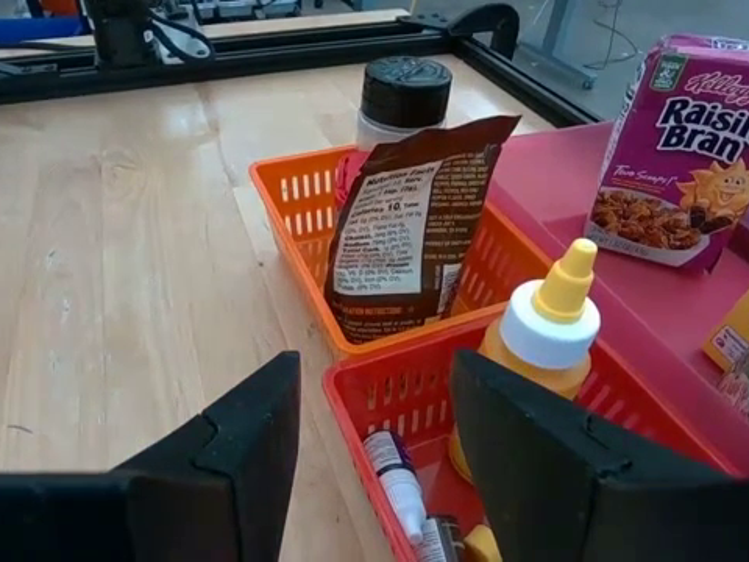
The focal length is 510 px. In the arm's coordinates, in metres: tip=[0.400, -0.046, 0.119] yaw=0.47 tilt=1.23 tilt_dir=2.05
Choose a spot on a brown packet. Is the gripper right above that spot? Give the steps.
Brown packet: pixel (417, 219)
Where the gripper would land: (364, 515)
Gap right in the image ~ 0.028 m
Gap up in the image ~ 0.107 m
Image right, in the arm's axes = (cos(yaw), sin(yaw)) = (cos(0.47), sin(0.47)) = (0.892, 0.453)
Image up, in the arm's axes = (-sin(yaw), cos(yaw)) = (-0.453, 0.892)
Move = gap right * image right + gap up * image up = 0.028 * (0.892, 0.453) + 0.107 * (-0.453, 0.892) = (-0.023, 0.108) m
New position = tip + move = (0.400, -0.046) + (-0.023, 0.108) = (0.377, 0.062) m
Distance to move = sqrt((-0.023)**2 + 0.108**2) = 0.110 m
Lined up (within 0.02 m)? 0.110 >= 0.02, so no
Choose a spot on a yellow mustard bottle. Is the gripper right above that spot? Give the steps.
Yellow mustard bottle: pixel (545, 352)
Where the gripper would land: (364, 515)
Gap right in the image ~ 0.056 m
Gap up in the image ~ 0.030 m
Image right, in the arm's axes = (cos(yaw), sin(yaw)) = (cos(0.47), sin(0.47)) = (0.892, 0.453)
Image up, in the arm's axes = (-sin(yaw), cos(yaw)) = (-0.453, 0.892)
Move = gap right * image right + gap up * image up = 0.056 * (0.892, 0.453) + 0.030 * (-0.453, 0.892) = (0.036, 0.052) m
New position = tip + move = (0.400, -0.046) + (0.036, 0.052) = (0.436, 0.006) m
Distance to move = sqrt(0.036**2 + 0.052**2) = 0.063 m
Lined up (within 0.02 m)? 0.063 >= 0.02, so no
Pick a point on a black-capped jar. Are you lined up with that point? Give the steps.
Black-capped jar: pixel (404, 96)
Where the gripper would land: (364, 515)
Gap right in the image ~ 0.028 m
Gap up in the image ~ 0.172 m
Image right, in the arm's axes = (cos(yaw), sin(yaw)) = (cos(0.47), sin(0.47)) = (0.892, 0.453)
Image up, in the arm's axes = (-sin(yaw), cos(yaw)) = (-0.453, 0.892)
Move = gap right * image right + gap up * image up = 0.028 * (0.892, 0.453) + 0.172 * (-0.453, 0.892) = (-0.053, 0.166) m
New position = tip + move = (0.400, -0.046) + (-0.053, 0.166) = (0.347, 0.120) m
Distance to move = sqrt((-0.053)**2 + 0.166**2) = 0.174 m
Lined up (within 0.02 m)? 0.174 >= 0.02, so no
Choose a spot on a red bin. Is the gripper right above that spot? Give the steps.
Red bin: pixel (423, 401)
Where the gripper would land: (364, 515)
Gap right in the image ~ 0.030 m
Gap up in the image ~ 0.062 m
Image right, in the arm's axes = (cos(yaw), sin(yaw)) = (cos(0.47), sin(0.47)) = (0.892, 0.453)
Image up, in the arm's axes = (-sin(yaw), cos(yaw)) = (-0.453, 0.892)
Move = gap right * image right + gap up * image up = 0.030 * (0.892, 0.453) + 0.062 * (-0.453, 0.892) = (-0.001, 0.069) m
New position = tip + move = (0.400, -0.046) + (-0.001, 0.069) = (0.399, 0.023) m
Distance to move = sqrt((-0.001)**2 + 0.069**2) = 0.069 m
Lined up (within 0.02 m)? 0.069 >= 0.02, so no
